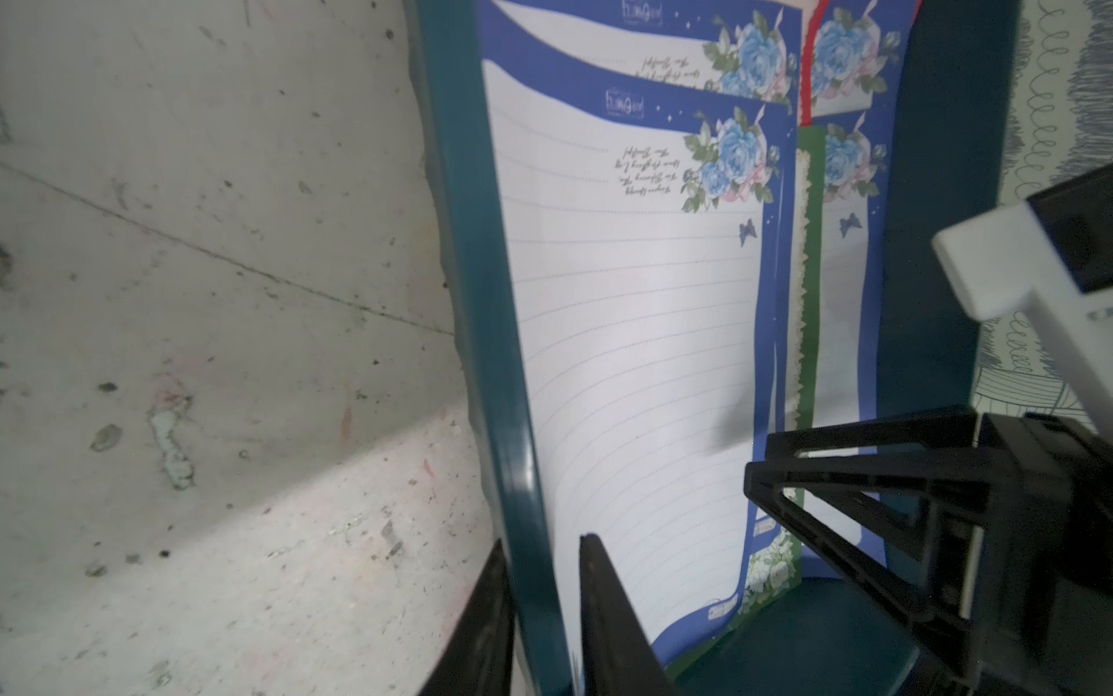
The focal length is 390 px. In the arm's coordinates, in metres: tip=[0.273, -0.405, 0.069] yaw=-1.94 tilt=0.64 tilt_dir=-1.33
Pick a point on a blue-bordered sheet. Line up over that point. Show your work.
Blue-bordered sheet: at (633, 332)
Spot straight below the gripper: (472, 472)
Error right in the picture ≈ 0.056 m
Error up in the picture ≈ 0.045 m
Picture right, in the arm's axes = (cos(yaw), sin(yaw)) = (cos(-1.94), sin(-1.94)) = (-0.361, -0.933)
Picture up, in the arm's axes = (-sin(yaw), cos(yaw)) = (0.933, -0.361)
Move = error right × picture right + error up × picture up = 0.056 × (-0.361, -0.933) + 0.045 × (0.933, -0.361) = (0.022, -0.068) m
Target = tip + move = (0.273, -0.405) + (0.022, -0.068) = (0.295, -0.473) m
Length of the move = √(0.022² + (-0.068)²) = 0.071 m
Lined up before the move (within 0.02 m)? 0.071 ≥ 0.02, so no
